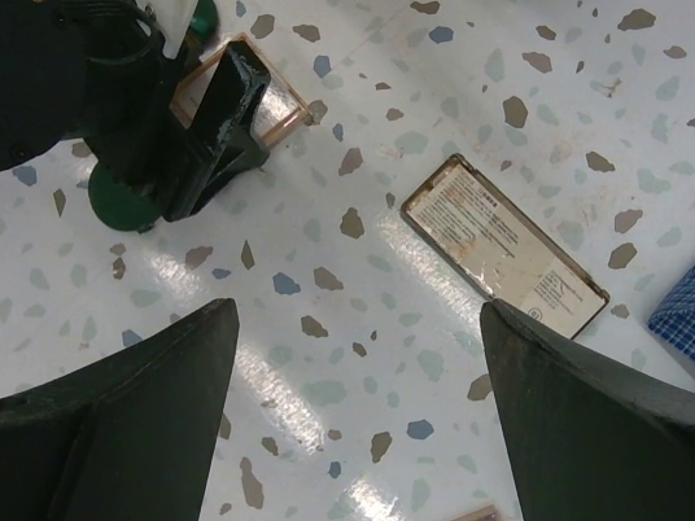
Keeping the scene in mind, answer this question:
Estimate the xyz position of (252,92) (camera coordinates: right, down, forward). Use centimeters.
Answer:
(-4.1, -7.2, 21.8)

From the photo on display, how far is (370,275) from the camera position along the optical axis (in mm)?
321

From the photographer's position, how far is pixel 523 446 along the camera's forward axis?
112 millimetres

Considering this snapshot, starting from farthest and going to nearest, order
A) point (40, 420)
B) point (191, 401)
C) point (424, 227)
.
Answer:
point (424, 227), point (191, 401), point (40, 420)

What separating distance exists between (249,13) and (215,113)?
153 millimetres

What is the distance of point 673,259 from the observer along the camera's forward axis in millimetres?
309

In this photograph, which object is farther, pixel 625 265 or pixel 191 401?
pixel 625 265

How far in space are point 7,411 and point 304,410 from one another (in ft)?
0.84

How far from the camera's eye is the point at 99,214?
332mm

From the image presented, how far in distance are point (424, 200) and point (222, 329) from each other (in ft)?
0.66

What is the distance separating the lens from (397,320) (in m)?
0.32

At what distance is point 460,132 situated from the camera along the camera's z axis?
325 mm

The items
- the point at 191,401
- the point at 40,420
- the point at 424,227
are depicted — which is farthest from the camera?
the point at 424,227

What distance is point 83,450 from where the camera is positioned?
0.07 meters

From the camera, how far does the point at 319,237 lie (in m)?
0.33

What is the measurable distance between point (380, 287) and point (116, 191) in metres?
0.18

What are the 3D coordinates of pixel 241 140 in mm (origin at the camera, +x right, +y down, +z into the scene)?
(-58, -66, 279)

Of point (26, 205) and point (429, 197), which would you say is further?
point (26, 205)

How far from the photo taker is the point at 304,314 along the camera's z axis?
322 mm

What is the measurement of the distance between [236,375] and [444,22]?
10.46 inches

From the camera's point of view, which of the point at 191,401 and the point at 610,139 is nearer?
the point at 191,401

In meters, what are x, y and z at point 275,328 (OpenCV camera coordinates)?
(-0.045, 0.042, 0.322)

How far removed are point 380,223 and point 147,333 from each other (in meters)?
0.16
